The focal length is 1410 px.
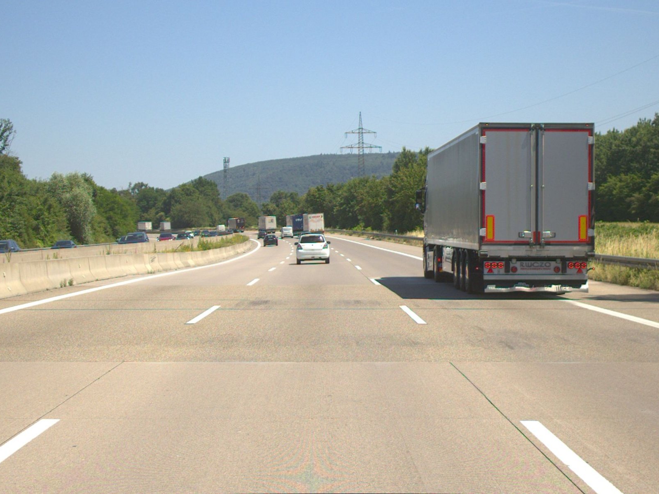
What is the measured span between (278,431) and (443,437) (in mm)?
1272

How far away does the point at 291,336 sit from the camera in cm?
2012

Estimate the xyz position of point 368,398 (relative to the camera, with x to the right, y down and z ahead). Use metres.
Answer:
(0.36, 1.38, 12.97)

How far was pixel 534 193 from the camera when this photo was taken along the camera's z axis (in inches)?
1197

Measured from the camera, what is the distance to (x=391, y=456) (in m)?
9.55

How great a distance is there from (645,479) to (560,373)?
6558mm

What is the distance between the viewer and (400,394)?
13.2 metres

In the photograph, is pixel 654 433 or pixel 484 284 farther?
pixel 484 284

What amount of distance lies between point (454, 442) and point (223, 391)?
3.77 metres

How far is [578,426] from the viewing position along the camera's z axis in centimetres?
1108

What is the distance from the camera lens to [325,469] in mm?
9119

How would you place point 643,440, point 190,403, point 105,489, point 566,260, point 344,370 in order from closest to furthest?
point 105,489, point 643,440, point 190,403, point 344,370, point 566,260

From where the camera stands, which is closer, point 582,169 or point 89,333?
point 89,333

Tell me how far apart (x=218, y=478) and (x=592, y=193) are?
2277cm

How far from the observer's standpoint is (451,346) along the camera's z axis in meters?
18.5

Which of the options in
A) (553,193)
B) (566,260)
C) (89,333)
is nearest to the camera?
(89,333)

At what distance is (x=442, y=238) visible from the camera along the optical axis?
4339 cm

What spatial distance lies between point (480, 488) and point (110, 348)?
10.2 meters

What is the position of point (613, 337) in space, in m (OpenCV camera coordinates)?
(4.04, 1.28, 20.04)

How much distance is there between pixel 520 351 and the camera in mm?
17807

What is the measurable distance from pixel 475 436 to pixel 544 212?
20.4m

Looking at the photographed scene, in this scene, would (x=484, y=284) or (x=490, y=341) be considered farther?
(x=484, y=284)

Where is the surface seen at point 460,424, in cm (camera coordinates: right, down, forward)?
(104, 140, 1119)
